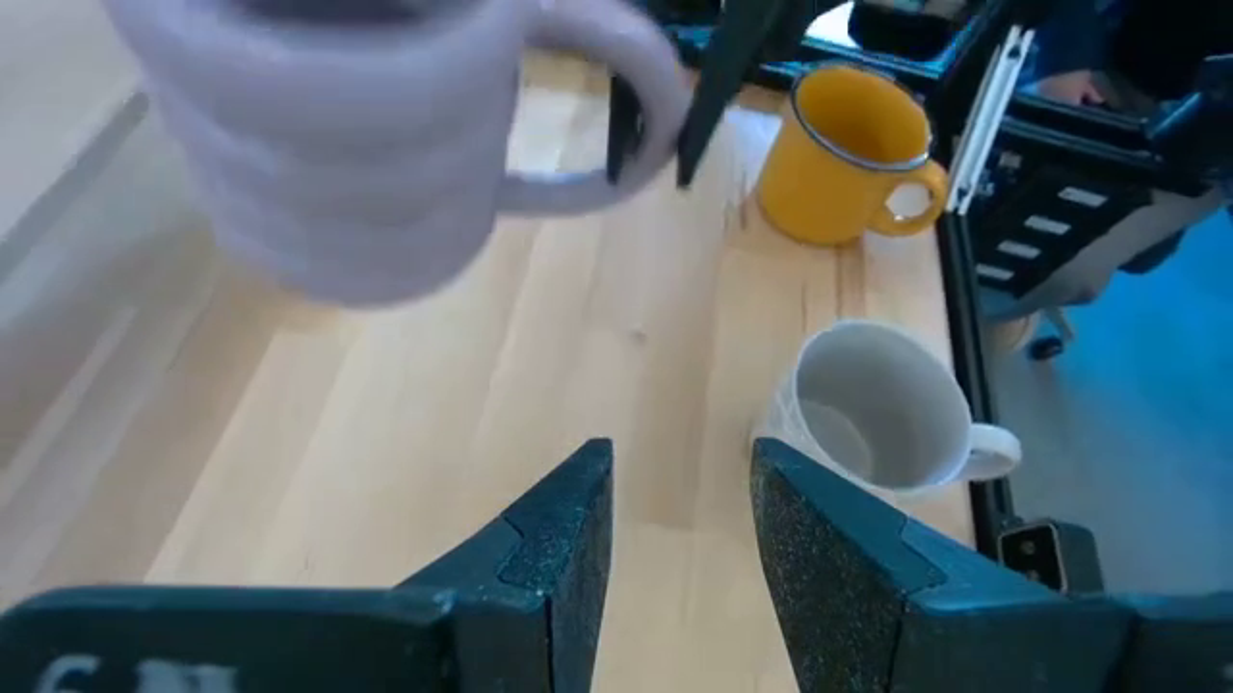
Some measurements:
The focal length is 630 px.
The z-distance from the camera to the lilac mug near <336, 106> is 117 millimetres.
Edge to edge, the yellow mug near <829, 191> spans 133 millimetres.
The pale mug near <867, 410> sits 401 millimetres from the camera.
